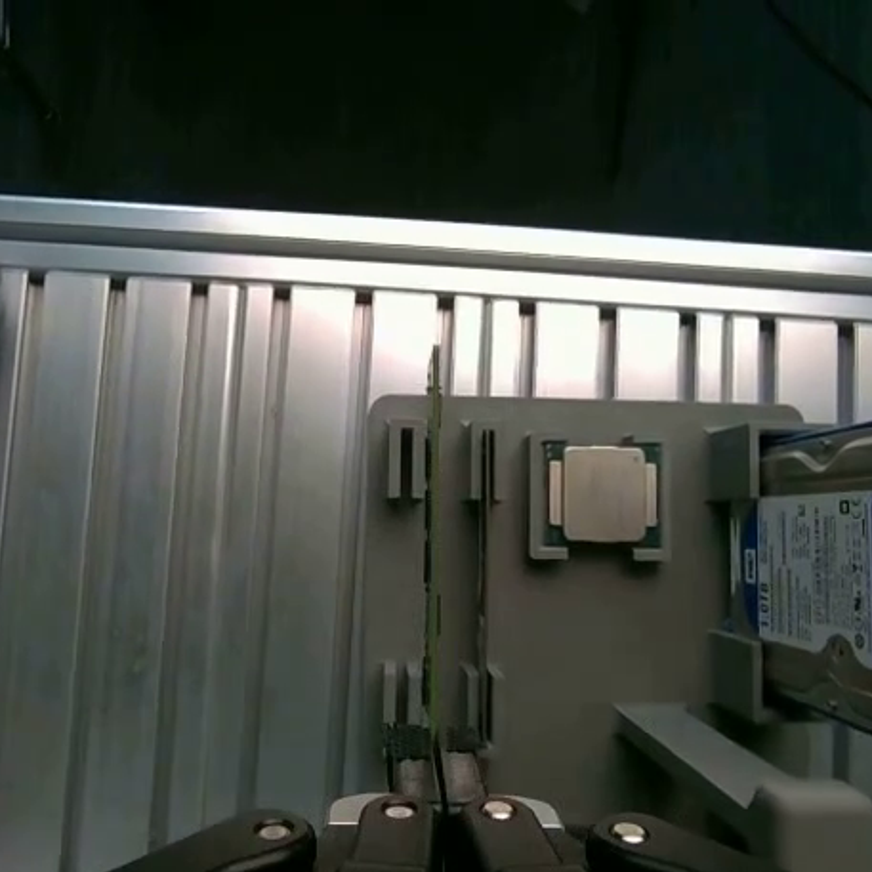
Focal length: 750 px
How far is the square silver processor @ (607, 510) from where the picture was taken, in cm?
33.7 cm
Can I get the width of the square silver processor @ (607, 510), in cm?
3.9 cm
